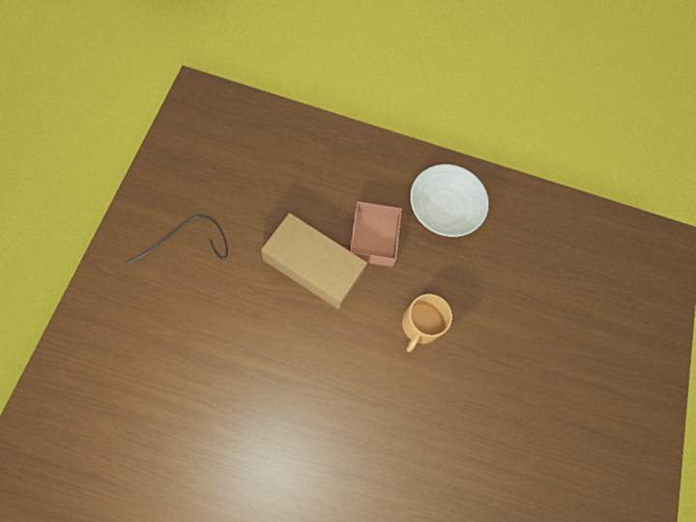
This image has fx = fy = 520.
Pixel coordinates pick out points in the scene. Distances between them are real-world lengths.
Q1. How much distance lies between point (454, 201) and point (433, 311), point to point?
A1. 28.2 cm

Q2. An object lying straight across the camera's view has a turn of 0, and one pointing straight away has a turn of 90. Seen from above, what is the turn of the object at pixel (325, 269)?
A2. 33°

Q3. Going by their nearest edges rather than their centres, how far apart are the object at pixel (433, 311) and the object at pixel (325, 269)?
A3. 12.7 cm

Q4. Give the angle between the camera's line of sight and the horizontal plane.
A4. 71°

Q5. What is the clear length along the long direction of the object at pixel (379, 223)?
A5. 12.2 cm

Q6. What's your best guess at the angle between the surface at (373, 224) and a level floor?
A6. 0°

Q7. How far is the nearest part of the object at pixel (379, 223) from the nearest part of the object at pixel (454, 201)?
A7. 2.6 cm

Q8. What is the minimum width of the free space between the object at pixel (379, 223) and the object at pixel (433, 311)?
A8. 10.1 cm

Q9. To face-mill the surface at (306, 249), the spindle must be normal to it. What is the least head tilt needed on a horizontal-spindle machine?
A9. 90°

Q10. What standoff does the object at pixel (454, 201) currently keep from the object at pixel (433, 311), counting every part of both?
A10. 15.4 cm

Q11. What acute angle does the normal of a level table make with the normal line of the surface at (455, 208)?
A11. 0°

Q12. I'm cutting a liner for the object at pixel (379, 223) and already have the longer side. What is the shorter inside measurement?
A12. 9.9 cm

